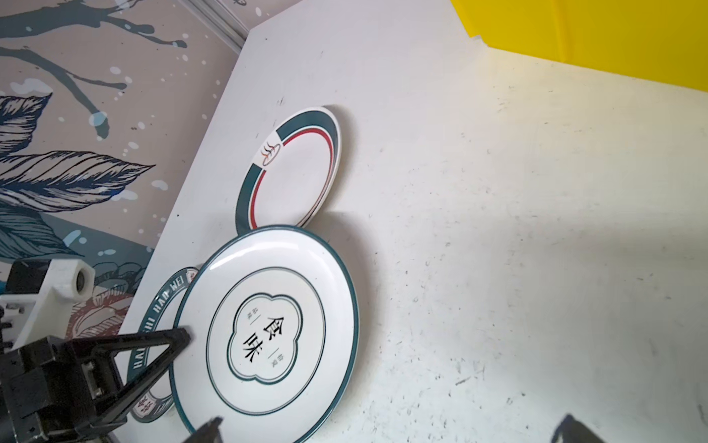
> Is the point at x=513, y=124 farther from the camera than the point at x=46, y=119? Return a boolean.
false
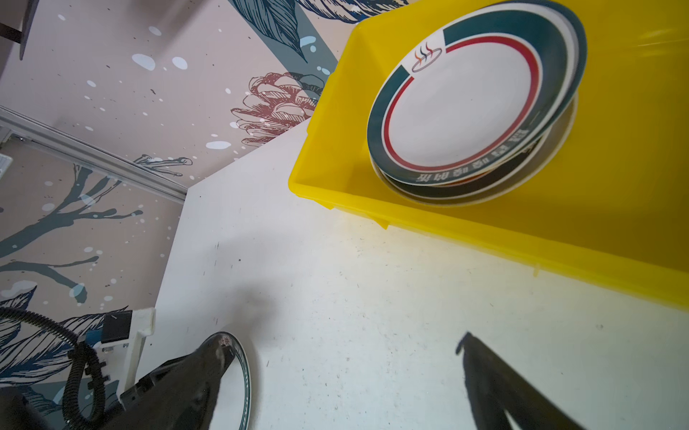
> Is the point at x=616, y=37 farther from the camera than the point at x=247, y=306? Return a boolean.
false
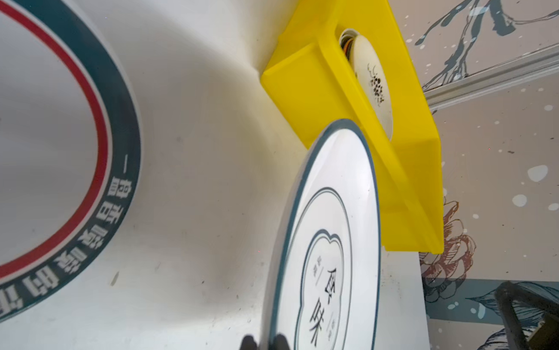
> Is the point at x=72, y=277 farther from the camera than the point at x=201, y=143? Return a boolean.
false
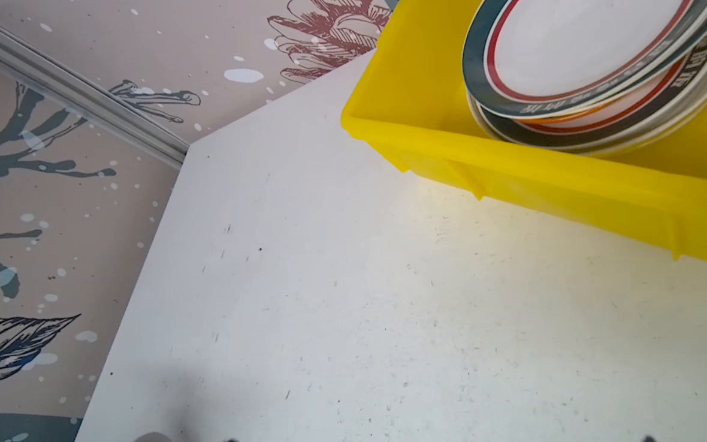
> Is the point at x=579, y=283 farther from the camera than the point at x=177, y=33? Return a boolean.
false
